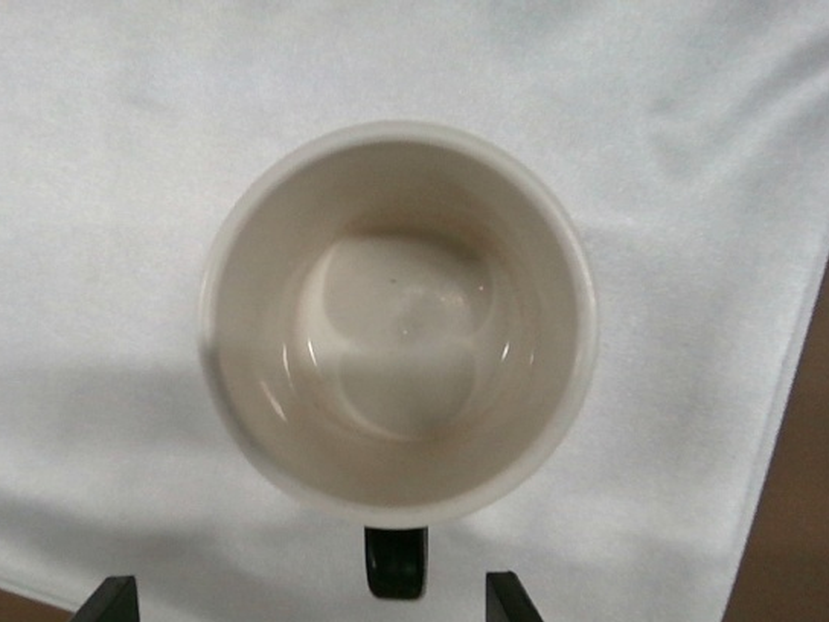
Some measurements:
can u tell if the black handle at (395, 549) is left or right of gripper right
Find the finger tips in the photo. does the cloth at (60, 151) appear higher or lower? higher
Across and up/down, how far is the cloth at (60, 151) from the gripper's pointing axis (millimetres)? 108 mm to the left and 139 mm up
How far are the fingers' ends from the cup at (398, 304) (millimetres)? 105 mm
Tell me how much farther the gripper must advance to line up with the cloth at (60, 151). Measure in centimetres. 9.3 cm
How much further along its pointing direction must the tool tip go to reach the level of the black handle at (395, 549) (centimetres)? 0.7 cm
